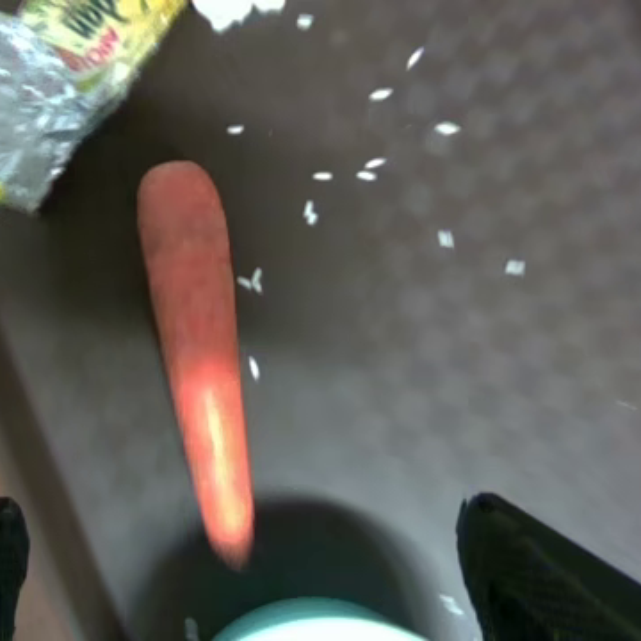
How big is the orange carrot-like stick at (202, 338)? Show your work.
Physical span ~ 13.9 cm
Edge pixels: (170, 162), (244, 562)
Apparent span = sqrt((244 - 170)**2 + (562 - 162)**2) = 407 px
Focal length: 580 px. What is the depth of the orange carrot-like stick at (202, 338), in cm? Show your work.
Distance = focal length * physical span / apparent span = 580 * 13.9 / 407 = 19.8 cm
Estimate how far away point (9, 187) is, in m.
0.21
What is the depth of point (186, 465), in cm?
20.9
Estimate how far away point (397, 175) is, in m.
0.22
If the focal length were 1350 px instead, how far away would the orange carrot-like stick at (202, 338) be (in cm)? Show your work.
Distance = focal length * physical span / apparent span = 1350 * 13.9 / 407 = 46.1 cm
